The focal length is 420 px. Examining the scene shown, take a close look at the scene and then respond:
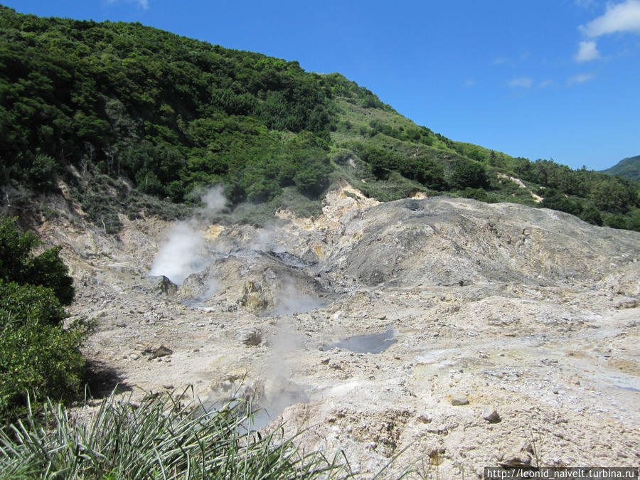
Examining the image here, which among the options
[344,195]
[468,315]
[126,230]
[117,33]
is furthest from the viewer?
[117,33]

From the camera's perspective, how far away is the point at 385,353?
11500mm

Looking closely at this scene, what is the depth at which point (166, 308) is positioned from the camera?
1611 centimetres

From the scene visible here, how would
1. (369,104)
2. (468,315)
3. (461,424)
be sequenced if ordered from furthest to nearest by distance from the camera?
(369,104) → (468,315) → (461,424)

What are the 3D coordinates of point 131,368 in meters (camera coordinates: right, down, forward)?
(-4.61, 3.15, 10.31)

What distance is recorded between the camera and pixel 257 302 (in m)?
17.2

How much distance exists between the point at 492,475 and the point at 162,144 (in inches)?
1319

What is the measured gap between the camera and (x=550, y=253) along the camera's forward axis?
21734mm

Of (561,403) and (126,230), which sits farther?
(126,230)

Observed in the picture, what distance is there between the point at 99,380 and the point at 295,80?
50.9 metres

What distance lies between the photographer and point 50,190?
80.1ft

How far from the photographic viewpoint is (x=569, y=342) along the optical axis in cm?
1141

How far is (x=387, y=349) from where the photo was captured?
39.6 ft

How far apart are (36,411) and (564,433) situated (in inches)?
294

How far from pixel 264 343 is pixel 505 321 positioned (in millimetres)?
7564

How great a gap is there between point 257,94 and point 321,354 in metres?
43.8

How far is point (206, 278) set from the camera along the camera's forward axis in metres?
19.8

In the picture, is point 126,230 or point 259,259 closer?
point 259,259

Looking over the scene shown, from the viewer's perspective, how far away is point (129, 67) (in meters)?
35.3

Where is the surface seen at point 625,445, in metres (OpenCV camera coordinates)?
(4.17, 2.81, 5.76)

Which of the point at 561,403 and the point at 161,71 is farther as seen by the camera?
the point at 161,71

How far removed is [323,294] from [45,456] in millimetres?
15534

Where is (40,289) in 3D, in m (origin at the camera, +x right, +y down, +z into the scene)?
(-6.41, 1.14, 9.66)
